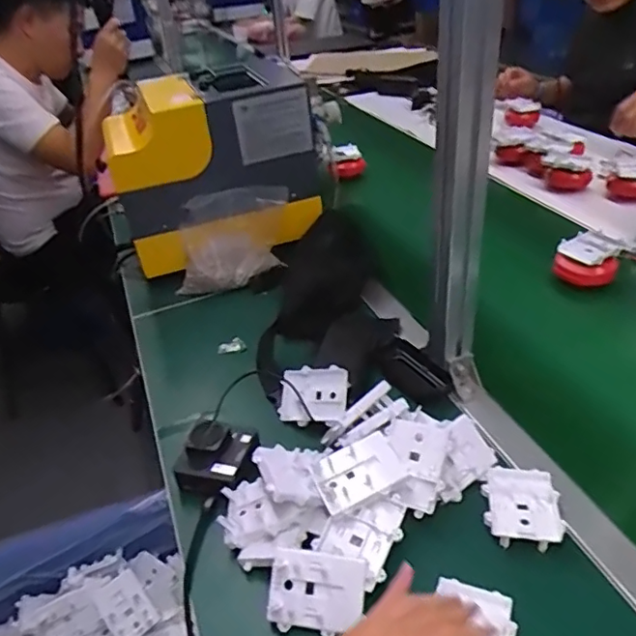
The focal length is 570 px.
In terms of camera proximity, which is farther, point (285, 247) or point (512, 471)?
point (285, 247)

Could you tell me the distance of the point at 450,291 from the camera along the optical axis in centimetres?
62.3

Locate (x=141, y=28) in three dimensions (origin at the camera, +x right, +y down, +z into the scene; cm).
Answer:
(-60.4, -99.0, 194.3)

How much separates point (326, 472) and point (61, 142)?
1076mm

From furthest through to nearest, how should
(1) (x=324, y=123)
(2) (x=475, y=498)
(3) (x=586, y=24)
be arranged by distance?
1. (3) (x=586, y=24)
2. (1) (x=324, y=123)
3. (2) (x=475, y=498)

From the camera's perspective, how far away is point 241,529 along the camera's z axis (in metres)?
0.546

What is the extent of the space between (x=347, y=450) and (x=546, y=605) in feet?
0.700

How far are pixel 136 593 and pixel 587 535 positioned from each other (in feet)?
1.824

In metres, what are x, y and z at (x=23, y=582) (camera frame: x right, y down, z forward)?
(-0.390, 0.350, 0.753)

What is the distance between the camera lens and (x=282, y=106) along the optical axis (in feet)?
2.807

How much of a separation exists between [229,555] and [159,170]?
1.765 feet

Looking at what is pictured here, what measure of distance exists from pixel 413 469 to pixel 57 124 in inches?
41.03

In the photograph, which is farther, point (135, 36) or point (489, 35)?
point (135, 36)

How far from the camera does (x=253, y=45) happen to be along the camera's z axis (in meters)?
2.265

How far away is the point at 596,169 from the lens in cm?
113.8

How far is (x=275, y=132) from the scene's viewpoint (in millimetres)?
877

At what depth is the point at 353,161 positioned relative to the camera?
1.221 meters

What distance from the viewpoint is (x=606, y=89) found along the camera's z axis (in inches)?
51.71

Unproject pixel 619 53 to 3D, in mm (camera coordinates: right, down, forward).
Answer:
(674, -592, 1271)

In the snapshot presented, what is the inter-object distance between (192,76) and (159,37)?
143.1 cm

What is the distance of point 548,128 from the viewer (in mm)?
1229

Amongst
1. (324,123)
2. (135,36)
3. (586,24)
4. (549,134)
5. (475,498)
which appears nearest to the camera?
(475,498)

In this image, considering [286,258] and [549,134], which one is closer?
[286,258]
